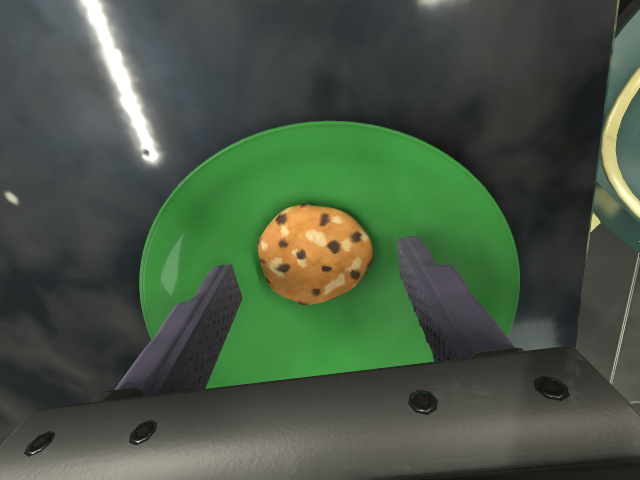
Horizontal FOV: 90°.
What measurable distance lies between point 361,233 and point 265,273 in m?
0.055

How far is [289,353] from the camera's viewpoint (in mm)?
201

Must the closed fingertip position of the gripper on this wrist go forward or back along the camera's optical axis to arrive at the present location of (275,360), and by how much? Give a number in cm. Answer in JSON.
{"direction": "forward", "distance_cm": 5.1}

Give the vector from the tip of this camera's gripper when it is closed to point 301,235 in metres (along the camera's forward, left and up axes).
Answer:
(0.008, 0.007, 0.016)

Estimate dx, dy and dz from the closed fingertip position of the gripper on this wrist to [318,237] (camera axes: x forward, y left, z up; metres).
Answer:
(0.008, -0.001, 0.015)

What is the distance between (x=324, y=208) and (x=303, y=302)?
0.180 feet

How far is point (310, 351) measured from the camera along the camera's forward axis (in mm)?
200

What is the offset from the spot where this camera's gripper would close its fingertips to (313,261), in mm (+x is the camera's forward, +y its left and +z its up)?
(13, 2, 3)

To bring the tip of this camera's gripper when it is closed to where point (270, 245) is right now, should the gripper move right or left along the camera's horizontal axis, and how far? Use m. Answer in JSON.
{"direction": "left", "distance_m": 0.023}

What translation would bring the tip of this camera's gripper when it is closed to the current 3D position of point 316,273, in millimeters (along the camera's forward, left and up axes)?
(17, 0, -4)

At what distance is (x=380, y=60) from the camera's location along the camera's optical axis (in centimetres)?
14.2

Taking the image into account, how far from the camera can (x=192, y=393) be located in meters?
0.065

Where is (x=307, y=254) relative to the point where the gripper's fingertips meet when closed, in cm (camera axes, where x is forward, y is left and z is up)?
(1.1, 0.5, 0.7)

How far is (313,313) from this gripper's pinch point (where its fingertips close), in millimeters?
47

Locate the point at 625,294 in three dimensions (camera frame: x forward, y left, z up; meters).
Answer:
(0.696, -0.662, -0.118)

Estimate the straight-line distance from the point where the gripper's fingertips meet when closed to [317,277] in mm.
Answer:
19

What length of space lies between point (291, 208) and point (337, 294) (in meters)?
0.055

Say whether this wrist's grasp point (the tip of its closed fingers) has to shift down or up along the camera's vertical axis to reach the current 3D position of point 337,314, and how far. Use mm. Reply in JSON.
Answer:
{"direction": "down", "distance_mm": 30}

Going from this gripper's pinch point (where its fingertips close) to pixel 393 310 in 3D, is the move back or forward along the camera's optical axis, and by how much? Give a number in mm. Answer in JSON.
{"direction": "forward", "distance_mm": 35}

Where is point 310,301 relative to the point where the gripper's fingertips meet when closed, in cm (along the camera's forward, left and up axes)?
(2.5, 0.3, -2.0)
